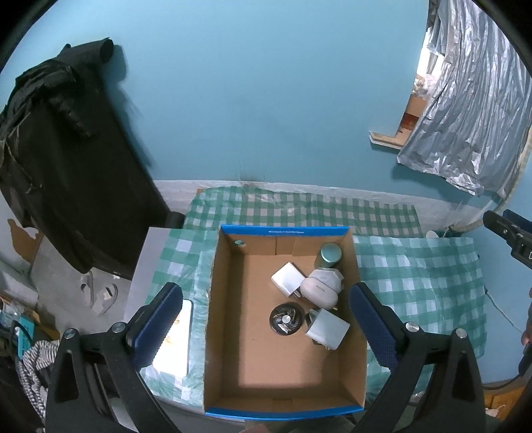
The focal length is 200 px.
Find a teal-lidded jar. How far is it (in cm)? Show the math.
Location: (329, 254)
Edge pixels: (324, 267), (335, 243)
Size in pixels = sqrt((335 - 324)**2 + (267 - 243)**2) = 26 px
Physical size ~ 4.8 cm
Depth = focal length * physical size / size in pixels = 200 * 4.8 / 26 = 36.9 cm
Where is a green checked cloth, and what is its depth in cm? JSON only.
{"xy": [226, 205], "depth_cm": 91.9}
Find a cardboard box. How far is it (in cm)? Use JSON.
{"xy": [259, 373], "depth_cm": 29.5}
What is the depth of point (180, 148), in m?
0.782
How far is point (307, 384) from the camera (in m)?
0.280
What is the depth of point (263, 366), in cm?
30.3
